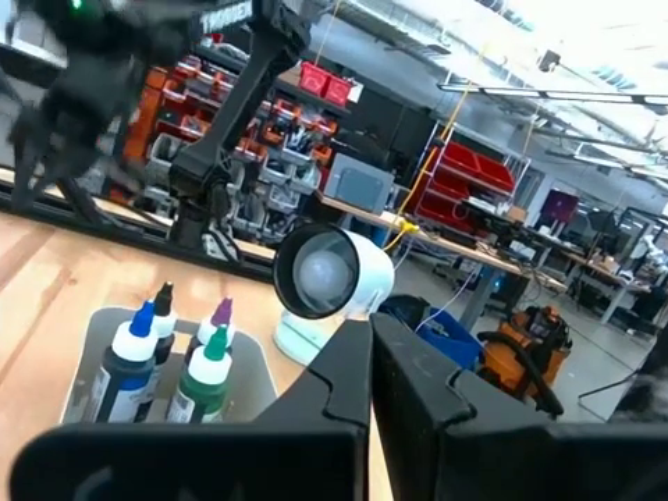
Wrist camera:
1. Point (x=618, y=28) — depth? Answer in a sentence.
It's 3.84 m away.
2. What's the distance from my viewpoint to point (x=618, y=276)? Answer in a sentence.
The camera is 4.74 m from point (x=618, y=276).
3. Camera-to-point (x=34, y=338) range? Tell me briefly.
About 0.40 m.
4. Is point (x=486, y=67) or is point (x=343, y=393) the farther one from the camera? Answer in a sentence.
That's point (x=486, y=67).
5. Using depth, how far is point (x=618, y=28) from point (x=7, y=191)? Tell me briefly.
Estimated: 4.67 m.
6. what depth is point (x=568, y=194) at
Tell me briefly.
Depth: 4.78 m.
